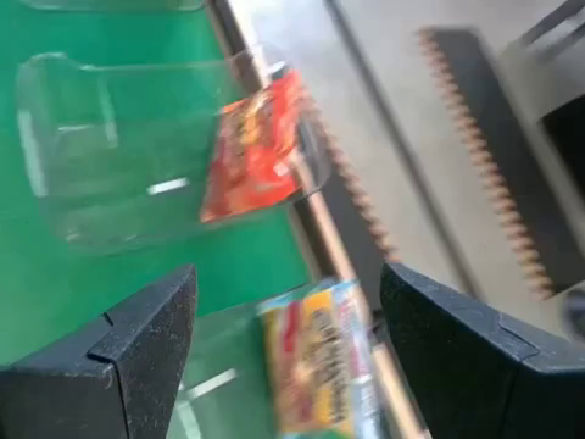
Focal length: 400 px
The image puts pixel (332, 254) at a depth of 47 cm.
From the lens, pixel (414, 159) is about 176 cm away.
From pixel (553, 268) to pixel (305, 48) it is 149 cm.
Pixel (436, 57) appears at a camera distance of 204 cm.
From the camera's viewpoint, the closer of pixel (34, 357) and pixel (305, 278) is pixel (34, 357).
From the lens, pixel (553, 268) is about 190 cm away.
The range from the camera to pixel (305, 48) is 169 cm.
